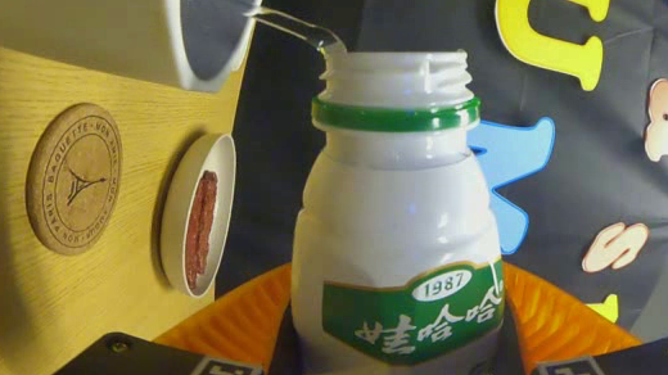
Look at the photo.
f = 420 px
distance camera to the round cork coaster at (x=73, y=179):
19.5 centimeters
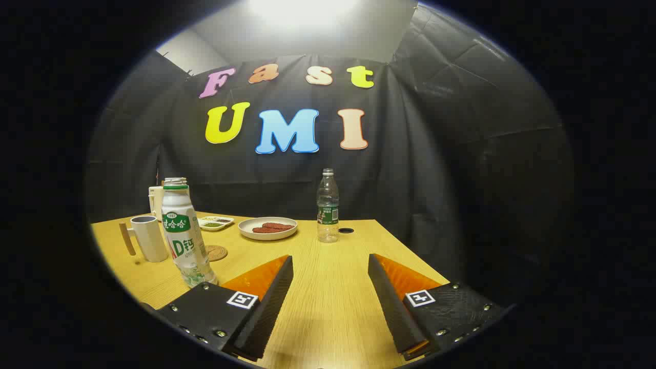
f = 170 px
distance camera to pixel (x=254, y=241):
40.4 centimeters
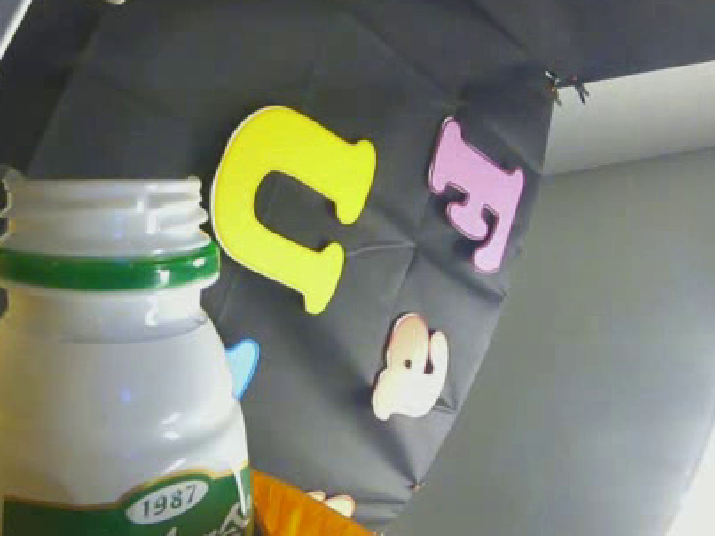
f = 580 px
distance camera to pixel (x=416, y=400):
123.4 centimeters
